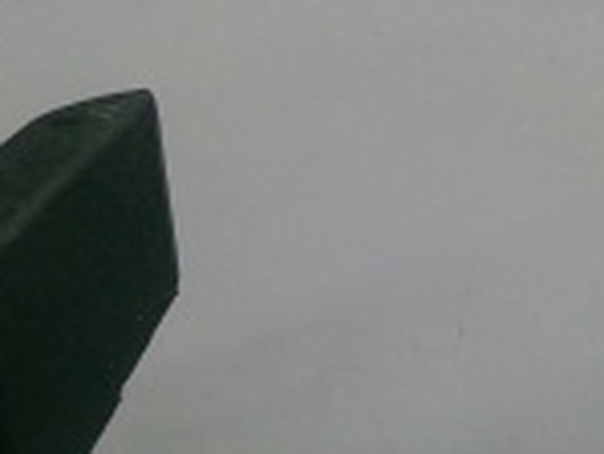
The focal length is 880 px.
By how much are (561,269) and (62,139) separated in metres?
0.117

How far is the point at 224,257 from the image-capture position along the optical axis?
18.7cm

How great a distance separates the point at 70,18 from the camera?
0.842 feet

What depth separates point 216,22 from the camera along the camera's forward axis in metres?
0.252

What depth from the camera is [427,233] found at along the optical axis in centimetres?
18.8

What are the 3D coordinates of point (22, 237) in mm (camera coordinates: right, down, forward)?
(-22, 1, 77)

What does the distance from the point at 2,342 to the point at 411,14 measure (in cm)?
20.0

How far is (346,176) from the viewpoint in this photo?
0.203 meters

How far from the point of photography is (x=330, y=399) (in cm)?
16.0

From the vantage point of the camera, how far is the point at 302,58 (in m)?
0.237

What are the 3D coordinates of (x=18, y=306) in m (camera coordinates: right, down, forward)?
(-0.022, 0.006, 0.076)

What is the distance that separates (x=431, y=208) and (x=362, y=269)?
2.4 cm

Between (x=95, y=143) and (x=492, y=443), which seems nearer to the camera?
(x=95, y=143)

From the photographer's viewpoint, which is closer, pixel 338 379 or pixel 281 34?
pixel 338 379

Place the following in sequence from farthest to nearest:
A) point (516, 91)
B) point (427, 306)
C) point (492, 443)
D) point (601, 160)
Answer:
point (516, 91) > point (601, 160) > point (427, 306) > point (492, 443)

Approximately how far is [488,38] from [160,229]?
165mm

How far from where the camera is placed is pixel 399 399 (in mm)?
159

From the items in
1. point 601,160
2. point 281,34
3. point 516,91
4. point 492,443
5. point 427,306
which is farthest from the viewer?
point 281,34

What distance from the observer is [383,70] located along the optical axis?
232 millimetres

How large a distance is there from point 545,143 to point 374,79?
4.9cm

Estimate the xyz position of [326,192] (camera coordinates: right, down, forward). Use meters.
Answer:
(0.006, -0.008, 0.199)

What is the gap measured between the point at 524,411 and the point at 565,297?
0.096 ft

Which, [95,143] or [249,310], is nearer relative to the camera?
[95,143]
